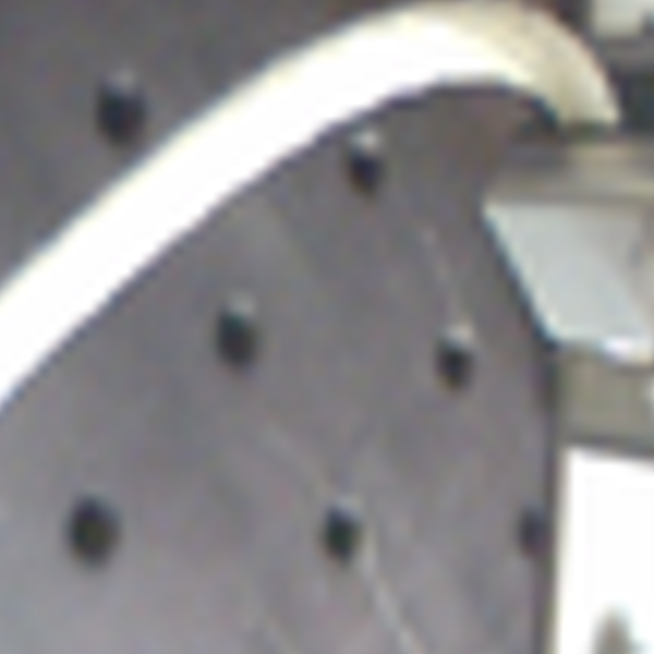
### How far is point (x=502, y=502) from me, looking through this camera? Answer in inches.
6.9 inches

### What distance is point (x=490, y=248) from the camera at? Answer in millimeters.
173 millimeters

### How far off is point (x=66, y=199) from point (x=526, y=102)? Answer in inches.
2.8 inches

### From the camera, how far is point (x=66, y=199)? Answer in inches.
5.3 inches

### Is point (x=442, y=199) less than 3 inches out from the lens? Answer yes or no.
No

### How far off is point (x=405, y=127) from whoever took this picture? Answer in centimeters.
16.3 centimeters

